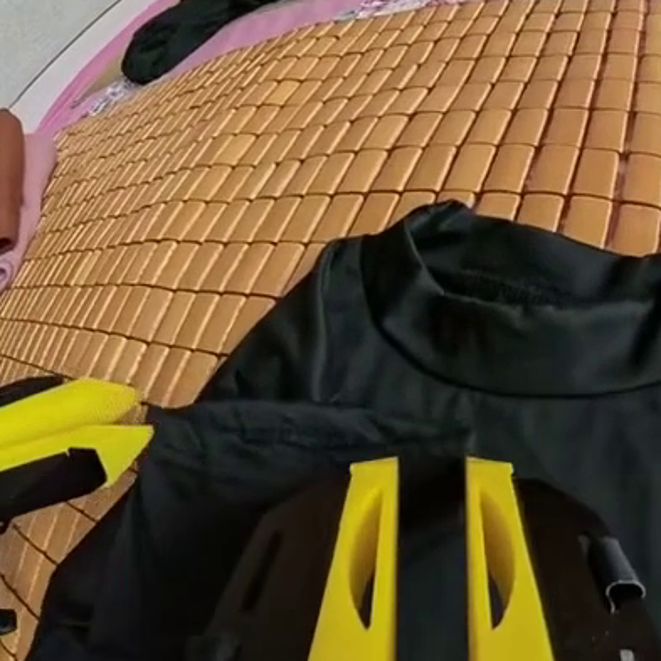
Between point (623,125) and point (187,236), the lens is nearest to point (623,125).
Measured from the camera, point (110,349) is 32.8 cm away.
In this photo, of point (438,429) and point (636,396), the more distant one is point (438,429).
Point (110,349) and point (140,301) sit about 3.9 cm from each other.
